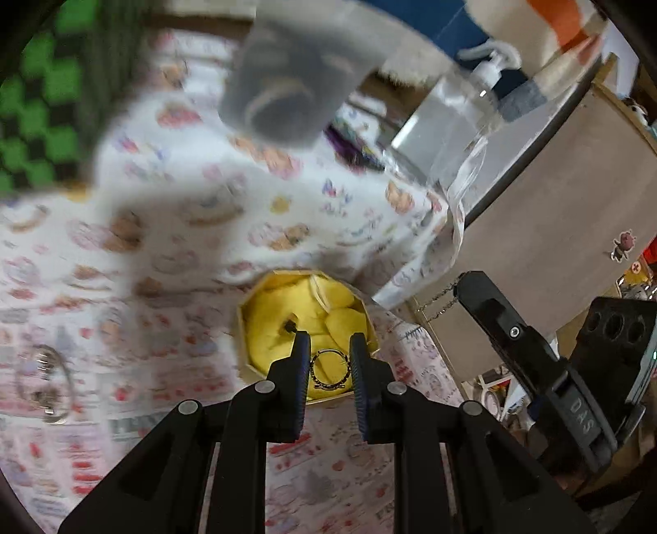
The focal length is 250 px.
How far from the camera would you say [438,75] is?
7.15 inches

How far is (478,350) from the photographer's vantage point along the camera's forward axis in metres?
0.32

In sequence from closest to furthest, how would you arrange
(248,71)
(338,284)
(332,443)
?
(248,71) → (332,443) → (338,284)

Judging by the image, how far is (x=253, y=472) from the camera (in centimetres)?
4.4

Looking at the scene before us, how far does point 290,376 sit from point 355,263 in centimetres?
21.5

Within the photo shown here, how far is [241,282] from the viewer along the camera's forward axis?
0.23 metres

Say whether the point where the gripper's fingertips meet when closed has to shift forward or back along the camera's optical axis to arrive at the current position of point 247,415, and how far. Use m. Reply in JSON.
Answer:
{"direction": "back", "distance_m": 0.068}

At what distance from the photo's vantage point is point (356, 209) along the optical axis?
0.20 m

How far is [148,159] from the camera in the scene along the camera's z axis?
0.09 m

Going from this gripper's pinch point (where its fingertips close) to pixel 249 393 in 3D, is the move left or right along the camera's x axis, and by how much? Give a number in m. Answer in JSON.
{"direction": "left", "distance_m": 0.024}

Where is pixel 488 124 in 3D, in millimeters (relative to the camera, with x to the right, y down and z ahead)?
(191, -177, 214)

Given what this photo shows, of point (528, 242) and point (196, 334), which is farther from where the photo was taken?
point (528, 242)

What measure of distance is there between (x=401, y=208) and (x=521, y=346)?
166 mm

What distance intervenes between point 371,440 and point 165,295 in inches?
7.88

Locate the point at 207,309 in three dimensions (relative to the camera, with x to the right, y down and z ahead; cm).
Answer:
(-10.7, 3.2, 20.7)

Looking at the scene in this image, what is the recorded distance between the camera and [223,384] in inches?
7.00

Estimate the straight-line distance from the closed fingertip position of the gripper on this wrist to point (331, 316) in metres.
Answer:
0.10

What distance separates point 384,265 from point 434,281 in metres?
0.12

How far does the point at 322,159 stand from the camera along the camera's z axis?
0.17 meters

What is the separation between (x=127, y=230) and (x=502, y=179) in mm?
419

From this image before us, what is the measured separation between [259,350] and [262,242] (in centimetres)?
8.5

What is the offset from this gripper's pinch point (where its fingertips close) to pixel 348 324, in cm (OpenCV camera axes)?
(2.0, 1.1, 9.8)

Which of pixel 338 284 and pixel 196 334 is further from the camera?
pixel 338 284

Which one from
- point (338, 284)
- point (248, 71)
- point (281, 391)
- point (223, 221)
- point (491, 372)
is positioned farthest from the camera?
point (491, 372)

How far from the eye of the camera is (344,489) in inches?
6.35

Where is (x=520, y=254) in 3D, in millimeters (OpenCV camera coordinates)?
(260, -27, 265)
